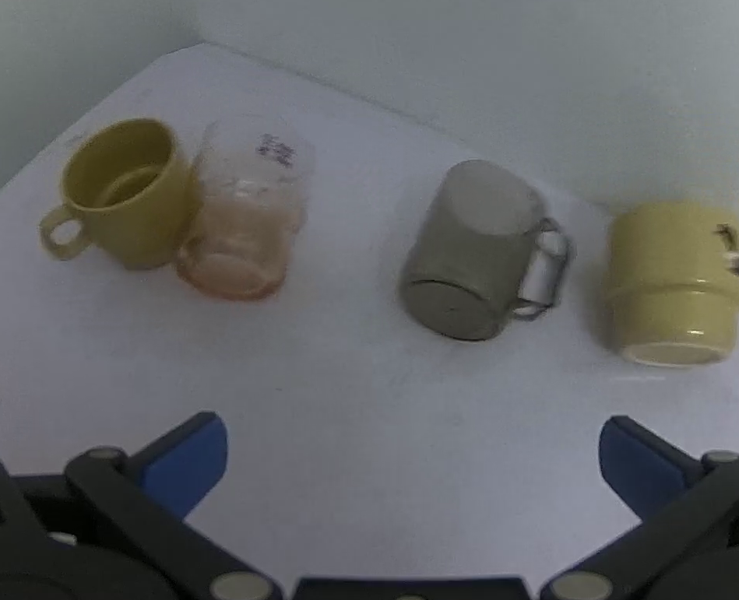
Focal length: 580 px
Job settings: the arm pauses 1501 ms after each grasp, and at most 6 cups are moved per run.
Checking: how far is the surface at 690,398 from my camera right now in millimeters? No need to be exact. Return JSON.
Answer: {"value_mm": 298}
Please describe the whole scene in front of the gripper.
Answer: Several cups and glasses stand on a white surface with pale walls behind them. There is a mustard-yellow mug next to a clear pinkish glass on the left, a smoky grey transparent mug further right, and a pale yellow cup at the right edge. Two dark gripper fingers with blue pads reach in from the bottom corners.
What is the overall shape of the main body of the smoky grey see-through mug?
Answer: Roughly cylindrical
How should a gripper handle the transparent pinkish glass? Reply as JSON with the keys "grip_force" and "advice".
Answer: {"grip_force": "gentle", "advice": "Close slowly around the sides, avoid bumping the neighbouring cup, and lift it straight up."}
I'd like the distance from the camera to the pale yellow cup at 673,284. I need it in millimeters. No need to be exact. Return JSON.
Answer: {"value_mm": 267}
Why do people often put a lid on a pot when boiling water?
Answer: A lid traps heat, so the water boils faster and uses less energy.
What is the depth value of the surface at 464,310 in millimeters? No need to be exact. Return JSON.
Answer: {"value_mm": 294}
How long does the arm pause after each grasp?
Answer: 1501 ms
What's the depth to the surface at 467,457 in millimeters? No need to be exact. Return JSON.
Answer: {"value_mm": 277}
